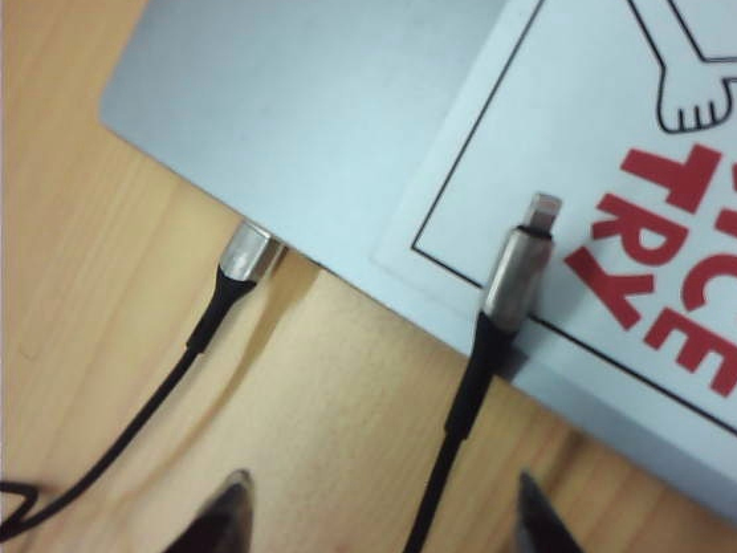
Input: Where is the silver laptop at x=333, y=72 vertically relative to where my hand is pointing, in the wrist camera image? Round it.
Output: About 5 centimeters up.
Input: I'm aiming for the silver laptop at x=333, y=72: left or right from here?
Output: Left, as far as I can tell.
Input: Is the silver laptop at x=333, y=72 beyond where the jaws end up after a 6 centimeters advance along their pointing direction?
Output: Yep
